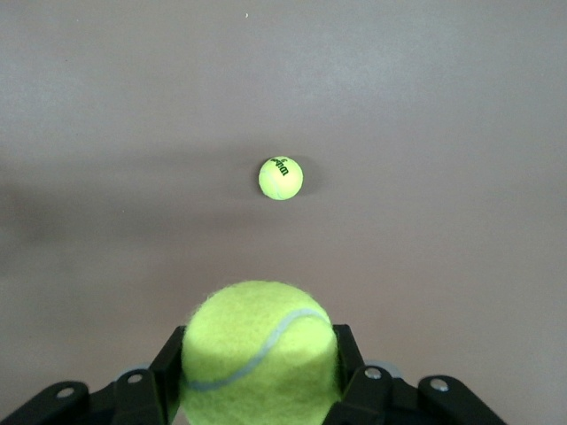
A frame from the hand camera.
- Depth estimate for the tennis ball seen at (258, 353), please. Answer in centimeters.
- Somewhere near 11.0 centimeters.
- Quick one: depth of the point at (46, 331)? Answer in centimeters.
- Roughly 66.1 centimeters from the viewpoint.
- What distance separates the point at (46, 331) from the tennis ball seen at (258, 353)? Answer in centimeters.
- I'd say 73.9 centimeters.
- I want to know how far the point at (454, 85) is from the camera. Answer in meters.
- 0.524 meters.
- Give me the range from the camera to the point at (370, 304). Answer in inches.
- The depth is 25.2 inches.
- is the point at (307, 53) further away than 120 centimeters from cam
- no
